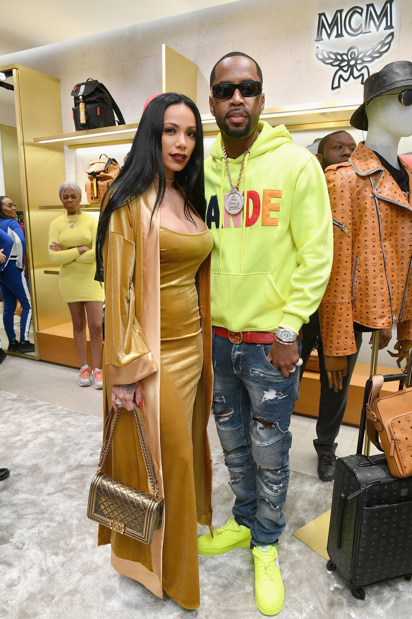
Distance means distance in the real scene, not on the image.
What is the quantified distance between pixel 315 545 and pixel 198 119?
6.16ft

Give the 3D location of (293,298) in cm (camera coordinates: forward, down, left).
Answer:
(146, -4, -31)

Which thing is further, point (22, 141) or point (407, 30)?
point (22, 141)

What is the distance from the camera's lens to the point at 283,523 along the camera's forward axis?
1734 mm

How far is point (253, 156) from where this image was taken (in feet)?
4.92

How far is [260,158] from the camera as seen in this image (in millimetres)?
1496

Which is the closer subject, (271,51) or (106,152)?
(271,51)

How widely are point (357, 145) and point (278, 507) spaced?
162 centimetres

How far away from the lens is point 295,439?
2.85 metres

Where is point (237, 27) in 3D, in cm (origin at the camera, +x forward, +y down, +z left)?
(344, -233, -26)

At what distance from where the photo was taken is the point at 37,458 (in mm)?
2666

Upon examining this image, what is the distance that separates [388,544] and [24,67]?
4.74 meters

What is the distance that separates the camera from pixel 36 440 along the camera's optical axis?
9.46ft

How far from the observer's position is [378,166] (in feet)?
5.39

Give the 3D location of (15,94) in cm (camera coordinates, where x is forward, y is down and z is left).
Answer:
(407, -209, 185)

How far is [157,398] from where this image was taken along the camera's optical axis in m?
1.40

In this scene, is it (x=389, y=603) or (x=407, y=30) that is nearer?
(x=389, y=603)

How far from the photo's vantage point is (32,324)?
4.60 m

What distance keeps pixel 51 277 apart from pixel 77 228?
1.11 metres

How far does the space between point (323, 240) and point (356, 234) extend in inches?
13.6

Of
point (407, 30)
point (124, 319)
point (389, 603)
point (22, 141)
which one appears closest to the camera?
point (124, 319)

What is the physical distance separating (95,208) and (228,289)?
292cm

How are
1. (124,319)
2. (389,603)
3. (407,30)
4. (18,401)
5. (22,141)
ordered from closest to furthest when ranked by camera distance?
(124,319) < (389,603) < (407,30) < (18,401) < (22,141)
